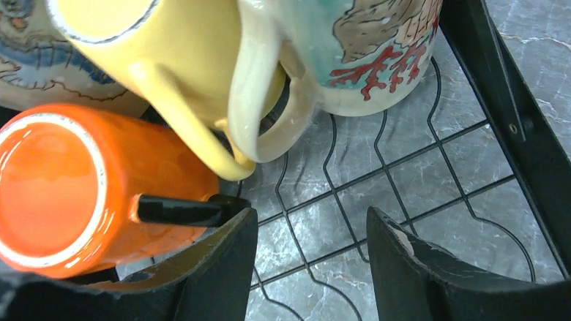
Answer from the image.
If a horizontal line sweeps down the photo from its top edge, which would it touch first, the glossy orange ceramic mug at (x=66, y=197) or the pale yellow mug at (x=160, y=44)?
The pale yellow mug.
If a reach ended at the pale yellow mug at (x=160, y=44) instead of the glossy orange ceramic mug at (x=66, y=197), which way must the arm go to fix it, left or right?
Left.
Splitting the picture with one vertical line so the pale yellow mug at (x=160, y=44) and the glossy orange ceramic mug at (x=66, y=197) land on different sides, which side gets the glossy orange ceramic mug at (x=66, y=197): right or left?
Left.
